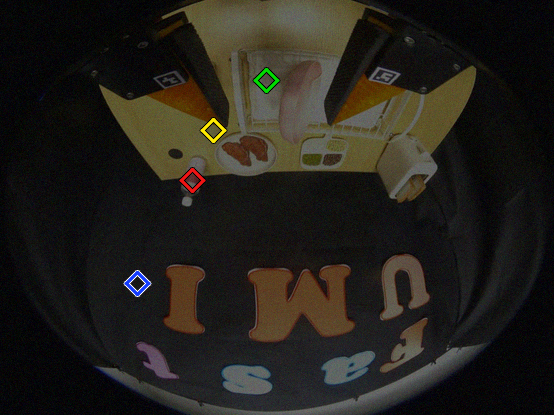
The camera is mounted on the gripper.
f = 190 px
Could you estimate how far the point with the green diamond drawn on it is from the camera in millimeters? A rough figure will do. roughly 319mm
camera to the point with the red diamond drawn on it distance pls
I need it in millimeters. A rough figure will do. roughly 515mm
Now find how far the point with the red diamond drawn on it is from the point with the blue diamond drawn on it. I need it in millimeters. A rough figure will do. roughly 511mm
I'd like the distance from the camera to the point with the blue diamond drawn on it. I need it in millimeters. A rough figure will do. roughly 513mm
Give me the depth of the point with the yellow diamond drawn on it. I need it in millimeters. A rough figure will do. roughly 466mm
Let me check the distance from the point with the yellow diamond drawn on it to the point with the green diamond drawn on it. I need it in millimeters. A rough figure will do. roughly 224mm
